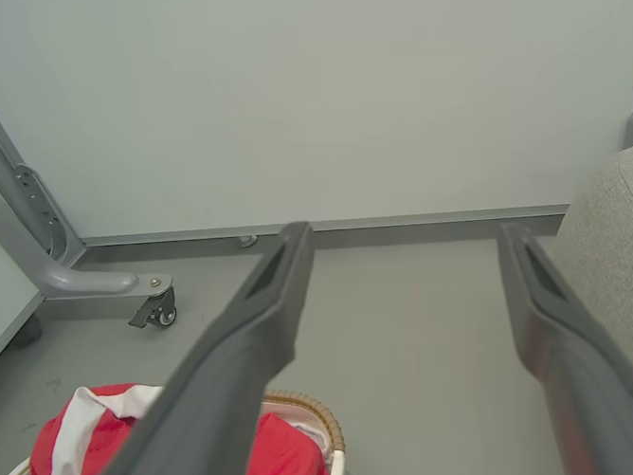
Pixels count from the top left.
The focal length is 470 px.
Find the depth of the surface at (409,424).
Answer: 22.4 in
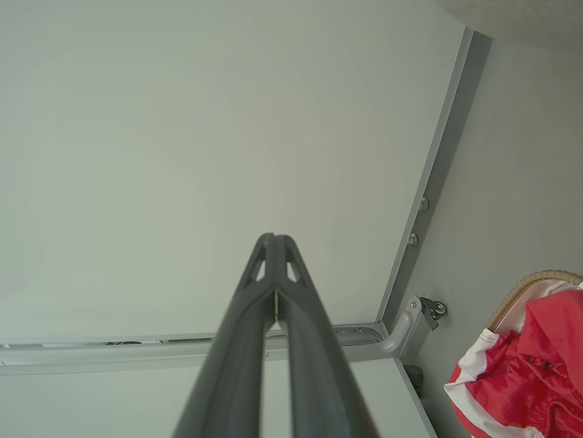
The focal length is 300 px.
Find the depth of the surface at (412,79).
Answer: 23.6 in
